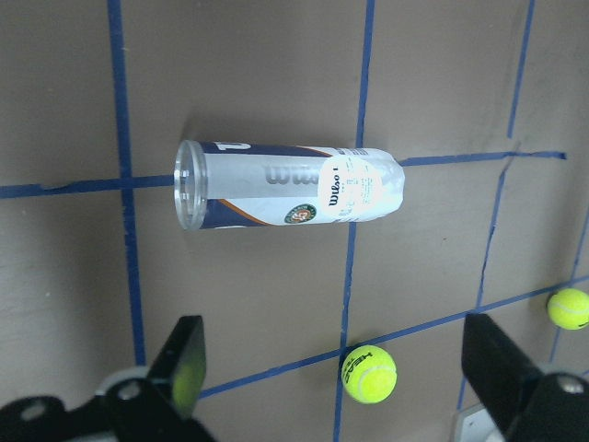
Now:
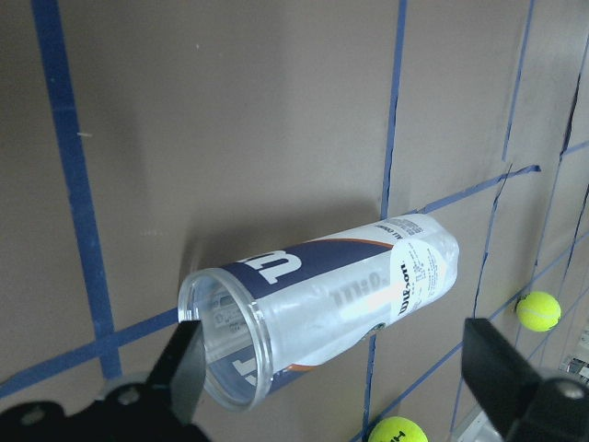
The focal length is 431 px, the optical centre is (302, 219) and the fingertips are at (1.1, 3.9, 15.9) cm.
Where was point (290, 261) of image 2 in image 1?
[243, 145]
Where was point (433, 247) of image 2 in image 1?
[373, 166]
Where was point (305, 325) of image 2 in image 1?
[236, 177]
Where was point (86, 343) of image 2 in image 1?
[114, 178]
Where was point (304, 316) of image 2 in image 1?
[236, 171]
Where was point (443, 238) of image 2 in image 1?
[388, 165]
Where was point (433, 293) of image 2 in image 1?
[367, 201]
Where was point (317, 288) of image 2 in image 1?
[252, 160]
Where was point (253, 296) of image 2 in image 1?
[203, 151]
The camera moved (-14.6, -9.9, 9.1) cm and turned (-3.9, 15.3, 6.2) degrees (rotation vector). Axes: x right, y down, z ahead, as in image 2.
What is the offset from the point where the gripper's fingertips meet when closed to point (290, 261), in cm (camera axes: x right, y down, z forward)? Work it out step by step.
Same point in image 1: (243, 145)
Lens distortion: small
Corrected for the turn = (243, 145) rotated by (3.9, -15.3, -6.2) degrees = (106, 121)
Disparity in x = 106 − 290 = -184 px
Pixels from centre = 106 − 302 = -196 px
Depth = (focal length × move right − pixels from centre × move ahead) / disparity = (431 × (-14.6) − (-196) × 9.1) / (-184) = (-6292.6 − (-1783.6)) / (-184) = -4509 / (-184) = 24.5 cm
Right of the camera = (x − centre x) × depth / focal length = (290 − 302) × 24.5 / 431 = -0.7 cm
Down from the camera = (y − centre y) × depth / focal length = (261 − 219) × 24.5 / 431 = 2.4 cm
Offset = (right, down, depth) − fingertips = (-0.7, 2.4, 24.5) − (1.1, 3.9, 15.9) = (-1.8, -1.5, 8.6) cm
Between the fingers? no
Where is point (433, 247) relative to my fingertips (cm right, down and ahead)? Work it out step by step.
Same point in image 1: (373, 166)
Lens distortion: small
Corrected for the turn = (373, 166) rotated by (3.9, -15.3, -6.2) degrees = (250, 135)
Disparity in x = 250 − 433 = -183 px
Pixels from centre = 250 − 302 = -52 px
Depth = (focal length × move right − pixels from centre × move ahead) / disparity = (431 × (-14.6) − (-52) × 9.1) / (-183) = (-6292.6 − (-473.2)) / (-183) = -5819.4 / (-183) = 31.8 cm
Right of the camera = (x − centre x) × depth / focal length = (433 − 302) × 31.8 / 431 = 9.7 cm
Down from the camera = (y − centre y) × depth / focal length = (247 − 219) × 31.8 / 431 = 2.1 cm
Offset = (right, down, depth) − fingertips = (9.7, 2.1, 31.8) − (1.1, 3.9, 15.9) = (8.6, -1.8, 15.9) cm
Between the fingers? no
